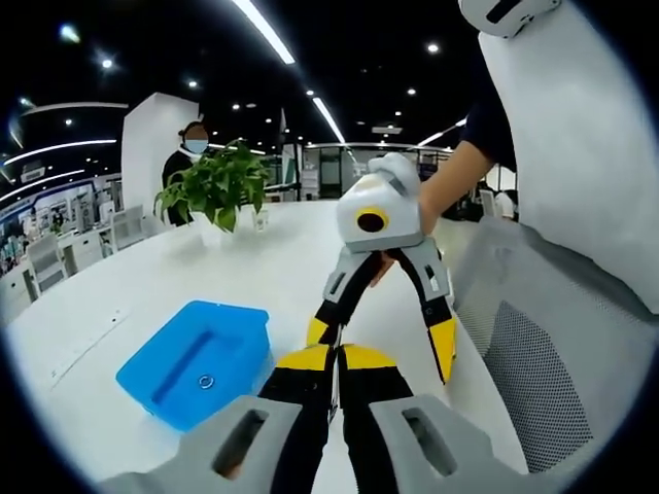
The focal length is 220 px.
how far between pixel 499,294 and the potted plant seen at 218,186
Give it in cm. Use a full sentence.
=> The real-world distance between pixel 499,294 and the potted plant seen at 218,186 is approximately 68.2 cm.
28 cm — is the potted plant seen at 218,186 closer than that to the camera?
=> no
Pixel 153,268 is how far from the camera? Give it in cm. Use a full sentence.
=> Along the camera's viewing axis, pixel 153,268 is 46.7 cm out.
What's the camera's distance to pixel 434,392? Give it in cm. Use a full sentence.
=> The distance between the lens and pixel 434,392 is 16.7 cm.
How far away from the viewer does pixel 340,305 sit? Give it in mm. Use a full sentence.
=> Along the camera's viewing axis, pixel 340,305 is 200 mm out.
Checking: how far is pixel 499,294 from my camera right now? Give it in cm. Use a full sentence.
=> From the viewpoint of this photo, pixel 499,294 is 25.0 cm away.
